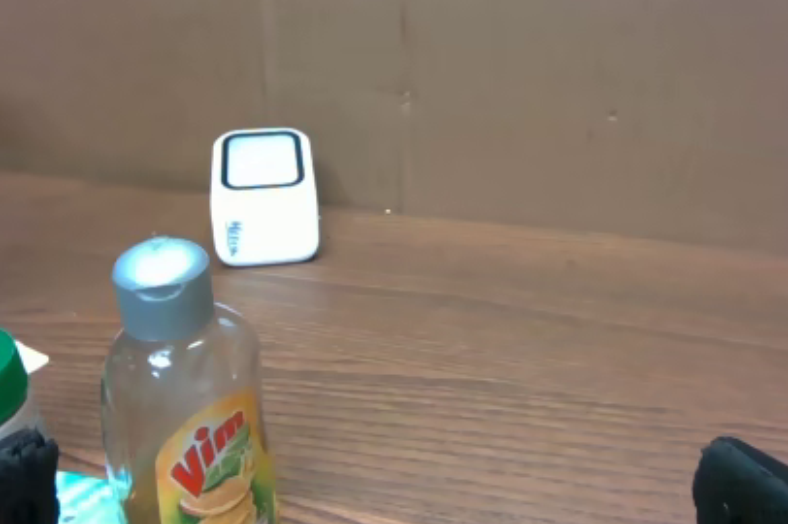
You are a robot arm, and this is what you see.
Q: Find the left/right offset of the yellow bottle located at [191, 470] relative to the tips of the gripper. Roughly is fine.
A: 7 centimetres left
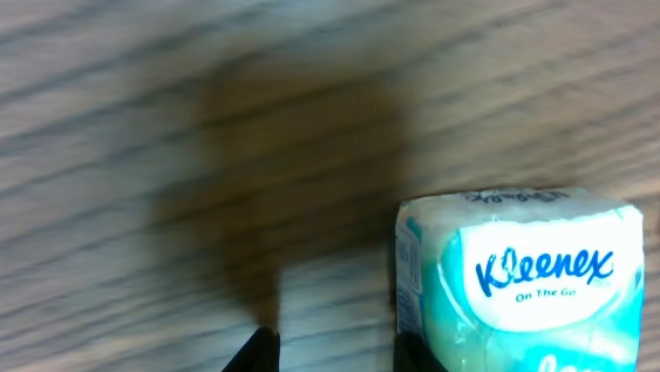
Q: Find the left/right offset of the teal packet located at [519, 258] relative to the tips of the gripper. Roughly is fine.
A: 3 centimetres right
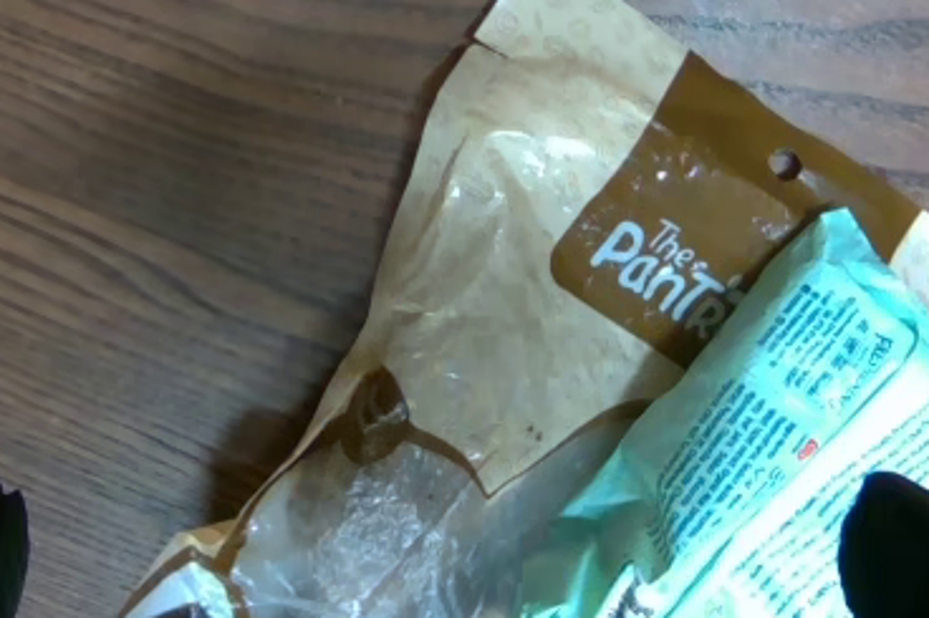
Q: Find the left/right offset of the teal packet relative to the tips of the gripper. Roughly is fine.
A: 6 centimetres right
